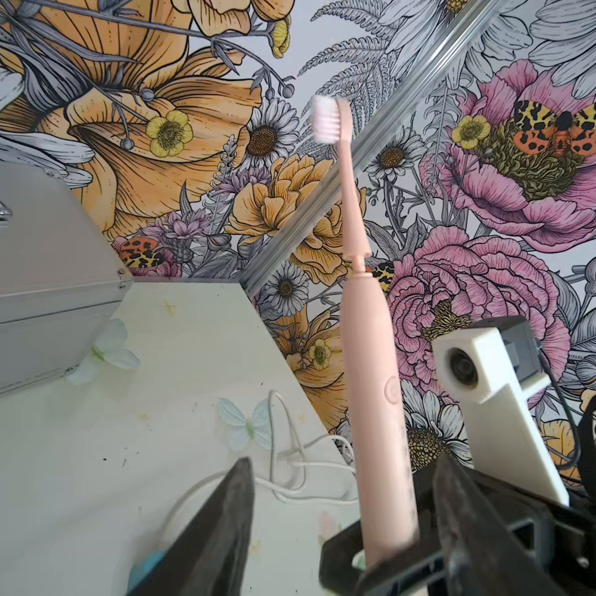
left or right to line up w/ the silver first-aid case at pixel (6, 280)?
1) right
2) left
2)

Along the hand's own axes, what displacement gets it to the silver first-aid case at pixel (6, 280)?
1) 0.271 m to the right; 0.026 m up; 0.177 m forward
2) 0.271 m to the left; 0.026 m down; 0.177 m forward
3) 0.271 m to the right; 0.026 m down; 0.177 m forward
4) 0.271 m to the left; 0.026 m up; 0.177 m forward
2)

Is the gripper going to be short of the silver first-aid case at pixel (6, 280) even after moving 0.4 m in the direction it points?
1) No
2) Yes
1)

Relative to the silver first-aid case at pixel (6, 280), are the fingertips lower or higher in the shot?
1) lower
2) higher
1)

